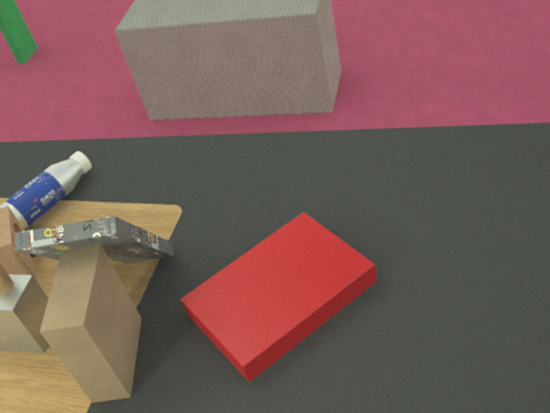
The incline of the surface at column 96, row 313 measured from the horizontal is 90 degrees.
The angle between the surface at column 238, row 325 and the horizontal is 0 degrees.
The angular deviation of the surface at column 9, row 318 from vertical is 0 degrees.
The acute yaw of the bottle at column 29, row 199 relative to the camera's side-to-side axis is 52 degrees.
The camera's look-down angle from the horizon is 43 degrees.
